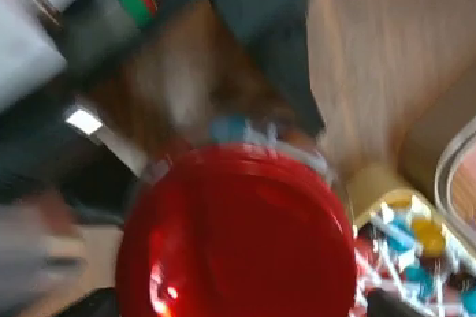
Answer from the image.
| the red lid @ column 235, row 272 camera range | 131 mm |
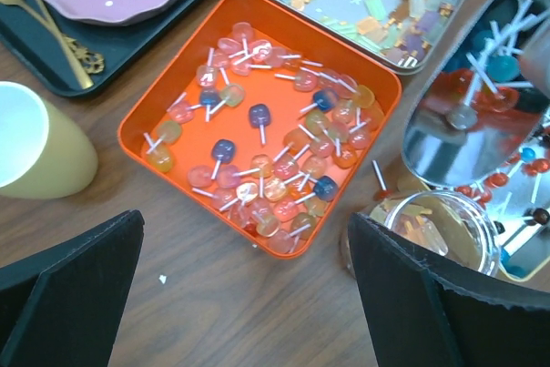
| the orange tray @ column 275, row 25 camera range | 346 mm |
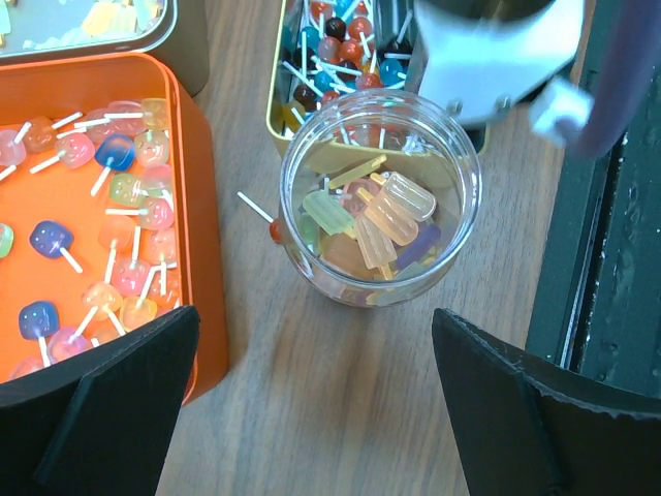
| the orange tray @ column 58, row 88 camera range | 227 mm |
